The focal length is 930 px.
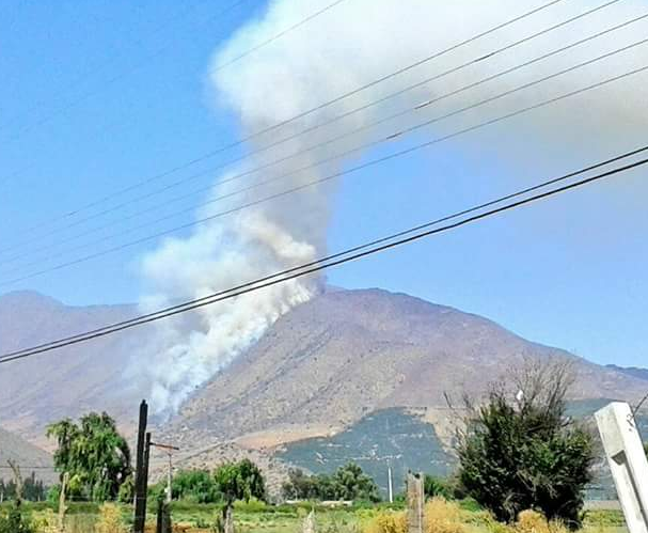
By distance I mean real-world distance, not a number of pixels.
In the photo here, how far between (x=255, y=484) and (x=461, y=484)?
53663 mm

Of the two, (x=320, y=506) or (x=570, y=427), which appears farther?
(x=320, y=506)

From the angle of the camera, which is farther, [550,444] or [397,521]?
[550,444]

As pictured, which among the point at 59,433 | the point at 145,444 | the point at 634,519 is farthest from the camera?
the point at 59,433

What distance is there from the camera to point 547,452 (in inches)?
1040

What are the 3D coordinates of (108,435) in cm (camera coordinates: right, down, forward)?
(-1537, 1202, 6606)

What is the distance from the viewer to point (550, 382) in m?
28.7

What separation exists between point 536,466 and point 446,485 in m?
6.62

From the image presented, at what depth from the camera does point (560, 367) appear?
29516 mm

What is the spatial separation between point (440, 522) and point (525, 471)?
6.01m

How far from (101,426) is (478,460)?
4611 centimetres

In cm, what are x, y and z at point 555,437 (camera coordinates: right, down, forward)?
(675, 498, 2703)

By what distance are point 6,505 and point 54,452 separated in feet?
153

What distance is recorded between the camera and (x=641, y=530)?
6.22 ft

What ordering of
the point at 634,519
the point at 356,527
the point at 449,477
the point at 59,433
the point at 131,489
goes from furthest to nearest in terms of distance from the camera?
the point at 59,433
the point at 131,489
the point at 449,477
the point at 356,527
the point at 634,519

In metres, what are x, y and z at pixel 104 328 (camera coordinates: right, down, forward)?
(-5.13, 1.44, 21.62)

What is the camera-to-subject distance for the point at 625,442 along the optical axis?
1.96 meters

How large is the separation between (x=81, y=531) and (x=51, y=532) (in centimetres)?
73

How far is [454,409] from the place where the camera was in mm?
30984

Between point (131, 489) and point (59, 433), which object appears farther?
point (59, 433)

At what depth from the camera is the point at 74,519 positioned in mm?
24453

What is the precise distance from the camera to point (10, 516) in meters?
22.2

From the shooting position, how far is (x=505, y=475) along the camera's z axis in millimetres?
26594
